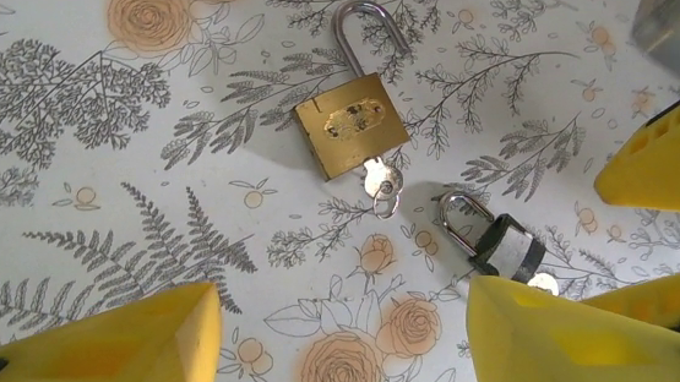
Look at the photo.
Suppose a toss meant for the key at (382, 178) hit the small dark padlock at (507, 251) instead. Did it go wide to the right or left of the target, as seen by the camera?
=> right
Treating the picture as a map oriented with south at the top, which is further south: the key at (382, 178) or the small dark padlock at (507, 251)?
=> the key
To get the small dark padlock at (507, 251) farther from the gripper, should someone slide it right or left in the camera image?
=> right
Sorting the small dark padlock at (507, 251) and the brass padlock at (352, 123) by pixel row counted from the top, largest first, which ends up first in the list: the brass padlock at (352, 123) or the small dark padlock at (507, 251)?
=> the small dark padlock
